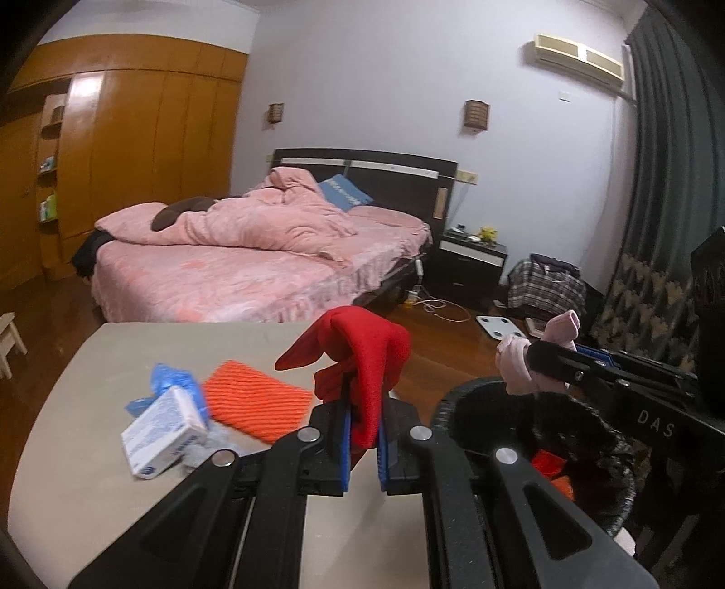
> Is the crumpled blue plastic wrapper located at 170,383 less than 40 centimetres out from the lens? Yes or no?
yes
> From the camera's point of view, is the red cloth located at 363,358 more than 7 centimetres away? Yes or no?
yes
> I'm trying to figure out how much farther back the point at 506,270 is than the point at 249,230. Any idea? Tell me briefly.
98.8 centimetres behind.
